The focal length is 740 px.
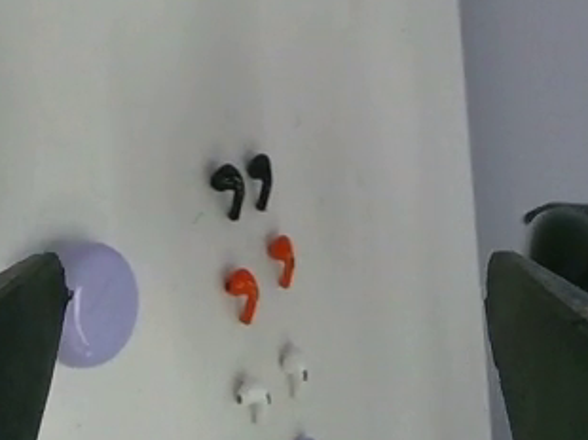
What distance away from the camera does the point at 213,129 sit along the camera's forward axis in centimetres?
39.2

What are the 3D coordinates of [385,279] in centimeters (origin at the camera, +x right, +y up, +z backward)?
(7.2, -4.6, -59.1)

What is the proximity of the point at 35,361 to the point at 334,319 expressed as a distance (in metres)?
0.391

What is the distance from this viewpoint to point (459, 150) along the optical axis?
2.598 ft

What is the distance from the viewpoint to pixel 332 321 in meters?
0.509

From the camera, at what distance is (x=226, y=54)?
40.6cm

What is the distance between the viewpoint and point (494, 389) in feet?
2.836

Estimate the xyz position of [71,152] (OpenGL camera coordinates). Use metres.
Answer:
(-0.092, 0.028, -0.302)

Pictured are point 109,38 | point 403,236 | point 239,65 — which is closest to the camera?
point 109,38

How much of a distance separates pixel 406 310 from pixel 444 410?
13.5cm

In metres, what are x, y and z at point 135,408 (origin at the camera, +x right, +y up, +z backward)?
(-0.070, -0.083, -0.333)

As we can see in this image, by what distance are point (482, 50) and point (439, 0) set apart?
0.139 m

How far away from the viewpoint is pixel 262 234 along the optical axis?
432 millimetres

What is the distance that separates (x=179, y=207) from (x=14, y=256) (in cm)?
10.2

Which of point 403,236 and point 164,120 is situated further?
point 403,236

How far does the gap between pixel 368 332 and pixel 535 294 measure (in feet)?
1.474

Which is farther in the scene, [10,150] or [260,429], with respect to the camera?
[260,429]

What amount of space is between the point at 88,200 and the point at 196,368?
110 mm

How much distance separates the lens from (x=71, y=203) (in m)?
0.302

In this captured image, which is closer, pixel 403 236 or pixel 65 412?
pixel 65 412

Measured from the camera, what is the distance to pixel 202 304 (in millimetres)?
379

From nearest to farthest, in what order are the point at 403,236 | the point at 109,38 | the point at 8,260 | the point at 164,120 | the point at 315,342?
the point at 8,260 → the point at 109,38 → the point at 164,120 → the point at 315,342 → the point at 403,236

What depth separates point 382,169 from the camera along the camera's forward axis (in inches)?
23.52
